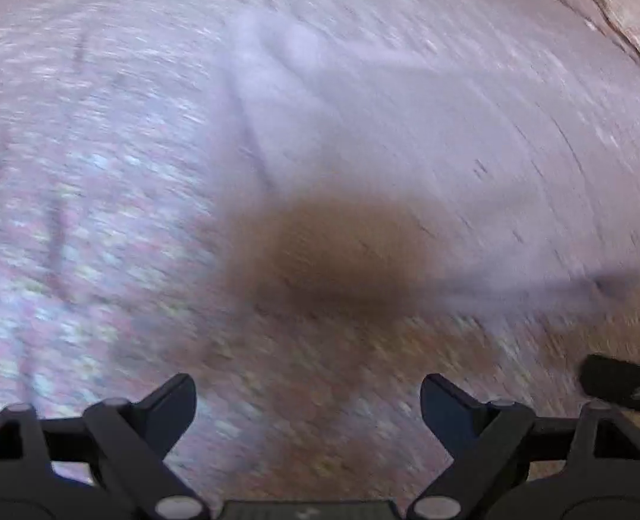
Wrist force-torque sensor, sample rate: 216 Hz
Estimate depth: the pink flowered bedspread located at (4, 204). Reply in plain English. -> Somewhere near 7.6 in.
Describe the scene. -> A black two-jaw gripper is seen over a fabric with a small multicoloured floral pattern. A pale, pinkish-lilac piece of cloth lies on it, with a brownish shadow across its near edge. The view is somewhat blurry.
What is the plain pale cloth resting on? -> The plain pale cloth is lying on a flowered fabric.
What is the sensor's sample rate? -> 216 Hz
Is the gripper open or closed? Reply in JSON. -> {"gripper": "open"}
